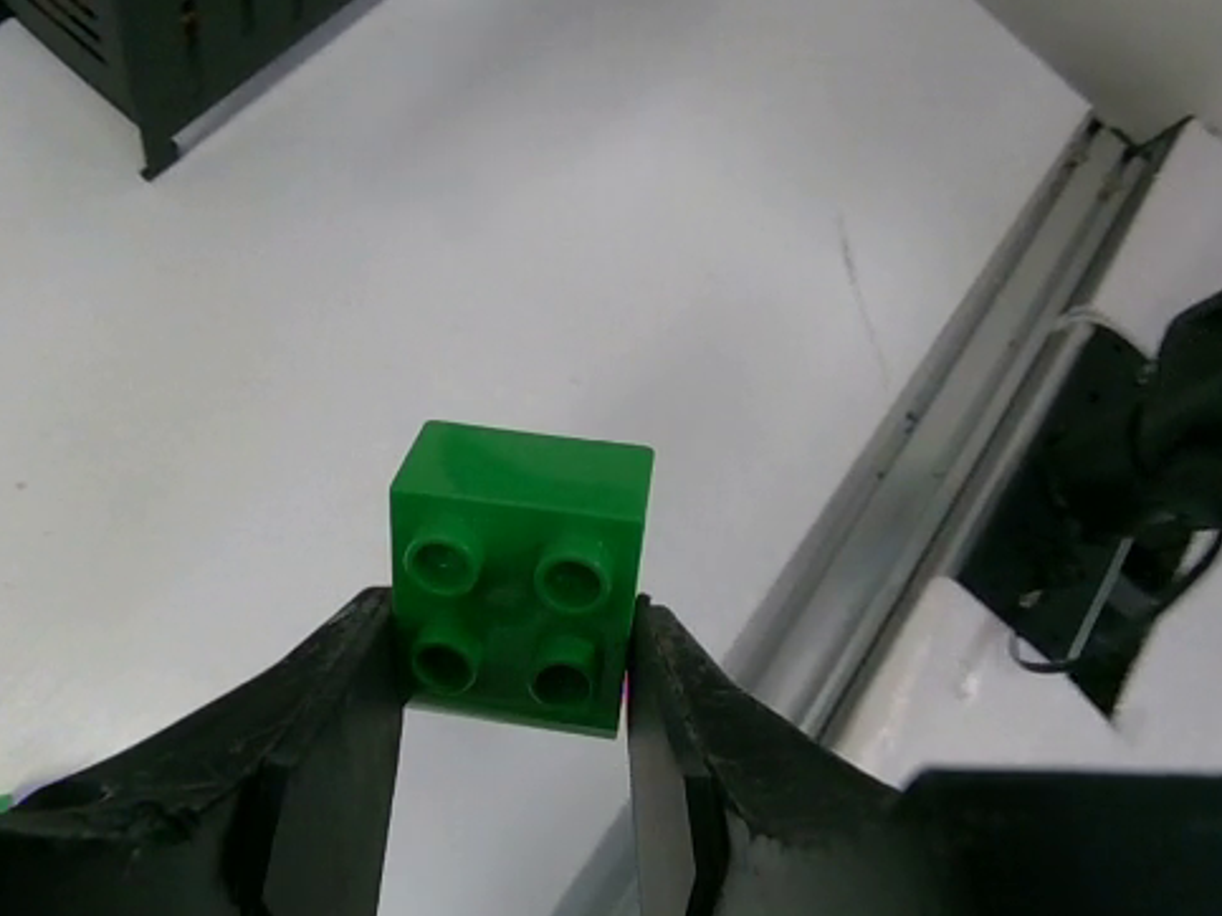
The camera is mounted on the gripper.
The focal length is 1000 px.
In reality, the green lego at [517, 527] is 3.2 cm wide.
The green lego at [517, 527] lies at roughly 12.6 cm from the camera.
